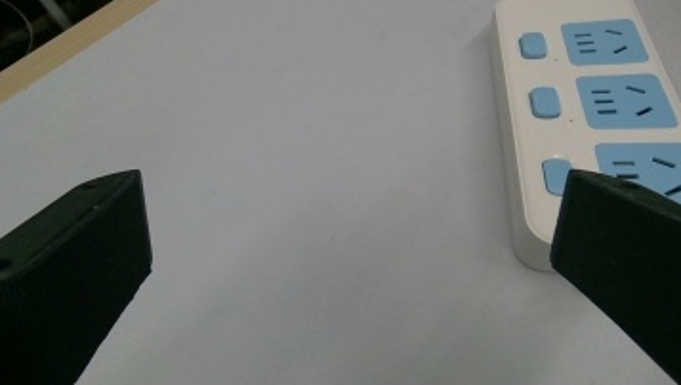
The distance from the camera to the spot at column 659, row 315 is 0.075 meters.
Seen from the camera, the small blue switches located at column 533, row 42 lies at a depth of 0.219 meters.
The distance of the small blue switches located at column 533, row 42 from the spot at column 590, row 201 is about 0.163 meters.
